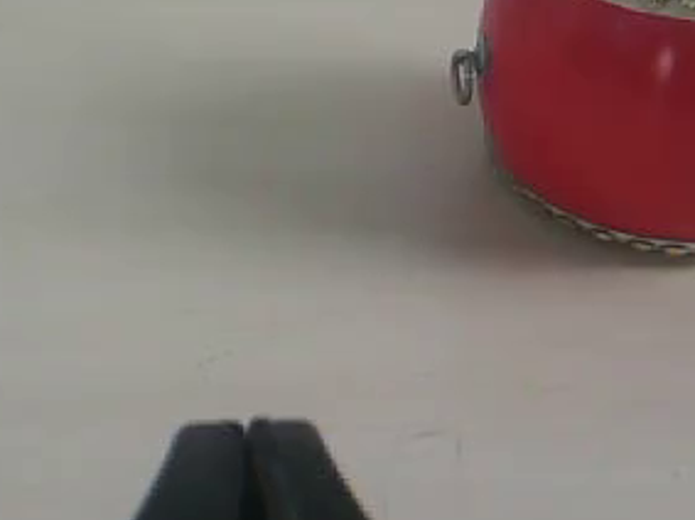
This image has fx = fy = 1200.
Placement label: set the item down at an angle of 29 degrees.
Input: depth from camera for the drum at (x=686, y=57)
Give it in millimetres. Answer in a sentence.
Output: I'd estimate 378 mm.
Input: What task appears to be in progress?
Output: The gripper may be approaching the red object, although the exact task is not clear.
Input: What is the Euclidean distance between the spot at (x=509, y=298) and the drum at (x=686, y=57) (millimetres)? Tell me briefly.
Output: Straight line: 96 mm.
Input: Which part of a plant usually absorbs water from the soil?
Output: The roots.
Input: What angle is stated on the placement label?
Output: The stated angle is 29 degrees.
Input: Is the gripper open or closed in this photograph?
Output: It appears closed.
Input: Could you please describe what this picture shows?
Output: The picture shows a pale, lightly marked surface with a rounded red object, resembling a drum with a metal ring on its side, at the upper right, and the dark tips of a gripper at the bottom edge.
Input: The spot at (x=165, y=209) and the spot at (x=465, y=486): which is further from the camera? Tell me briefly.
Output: the spot at (x=165, y=209)
